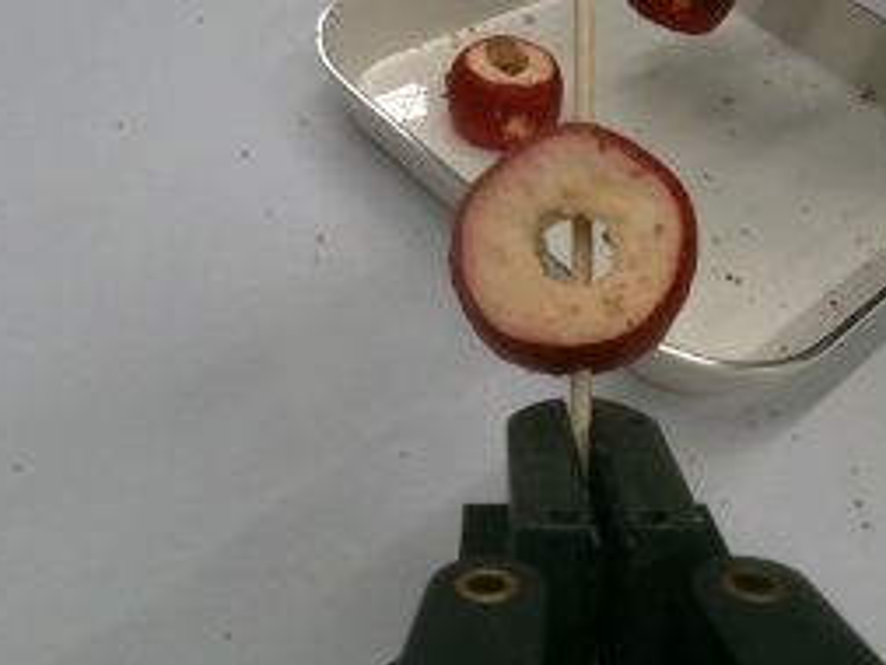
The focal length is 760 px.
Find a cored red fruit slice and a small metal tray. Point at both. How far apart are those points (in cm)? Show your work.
Cored red fruit slice: pixel (562, 323), depth ≈ 8.3 cm
Small metal tray: pixel (849, 148), depth ≈ 21.2 cm
Gap in the image plane ≈ 11.2 cm
Depth gap = 21.2 − 8.3 = 12.9 cm
Straight-line distance = √(gap in the image plane² + depth gap²) = √(11.2² + 12.9²) = 17.1 cm
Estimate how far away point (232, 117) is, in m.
0.193
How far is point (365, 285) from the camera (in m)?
0.168
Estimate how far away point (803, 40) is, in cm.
23.5
